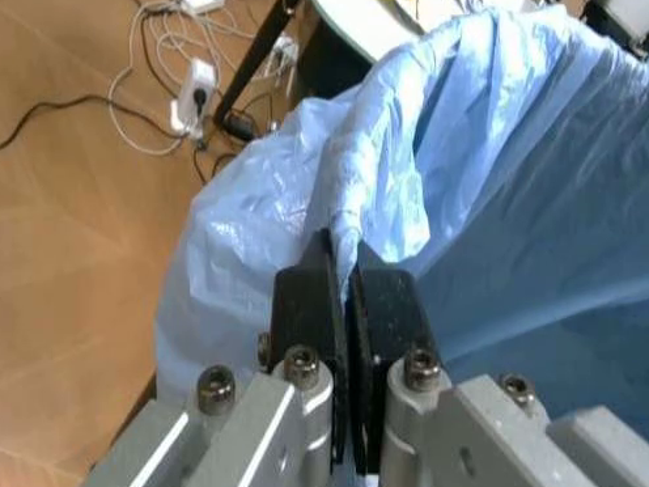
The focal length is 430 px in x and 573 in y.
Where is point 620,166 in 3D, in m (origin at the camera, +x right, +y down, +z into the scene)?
(0.129, -0.025, 0.191)

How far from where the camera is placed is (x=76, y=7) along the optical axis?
120.8 cm

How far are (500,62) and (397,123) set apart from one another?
5.0 centimetres

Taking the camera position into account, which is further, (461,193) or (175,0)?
(175,0)

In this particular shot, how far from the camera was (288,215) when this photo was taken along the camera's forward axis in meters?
0.149

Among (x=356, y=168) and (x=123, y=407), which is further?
(x=123, y=407)

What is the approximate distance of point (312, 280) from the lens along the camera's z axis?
103 millimetres

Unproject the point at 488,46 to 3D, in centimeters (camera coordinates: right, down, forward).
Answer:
(6.1, -5.5, 16.1)

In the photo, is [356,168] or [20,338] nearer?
[356,168]

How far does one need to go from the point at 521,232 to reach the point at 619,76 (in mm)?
63

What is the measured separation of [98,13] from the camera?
49.31 inches

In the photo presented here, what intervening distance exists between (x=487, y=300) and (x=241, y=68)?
3.222 ft

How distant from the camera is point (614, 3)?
44.51 inches

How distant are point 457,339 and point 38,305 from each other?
0.847 m

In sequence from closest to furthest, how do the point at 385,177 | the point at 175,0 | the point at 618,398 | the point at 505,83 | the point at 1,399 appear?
the point at 385,177 < the point at 505,83 < the point at 618,398 < the point at 1,399 < the point at 175,0

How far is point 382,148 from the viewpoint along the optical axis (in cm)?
13.6

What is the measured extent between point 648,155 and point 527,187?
4.6cm

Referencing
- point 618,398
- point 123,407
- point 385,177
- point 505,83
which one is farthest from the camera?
point 123,407

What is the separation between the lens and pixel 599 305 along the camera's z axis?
21.3 cm

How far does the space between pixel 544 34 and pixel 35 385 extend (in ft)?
2.866

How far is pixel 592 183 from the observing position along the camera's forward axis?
19.7cm

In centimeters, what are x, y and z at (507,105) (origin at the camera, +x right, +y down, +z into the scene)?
(7.1, -4.1, 17.0)

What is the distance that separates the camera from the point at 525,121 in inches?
7.25
